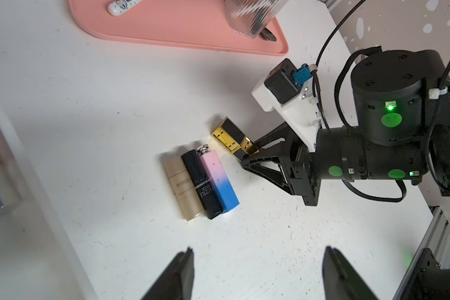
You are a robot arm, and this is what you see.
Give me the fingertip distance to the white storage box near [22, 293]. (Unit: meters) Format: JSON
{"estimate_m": 0.190}

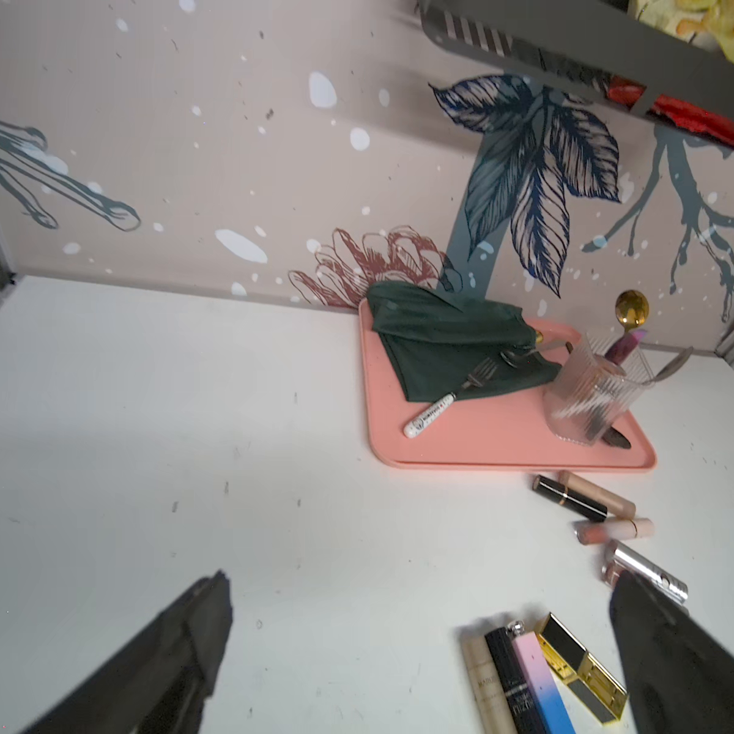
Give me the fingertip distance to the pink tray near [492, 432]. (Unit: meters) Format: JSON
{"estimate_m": 0.410}

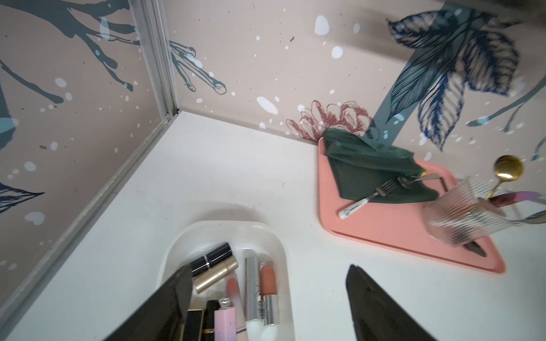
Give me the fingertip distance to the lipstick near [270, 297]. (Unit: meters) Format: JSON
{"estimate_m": 0.211}

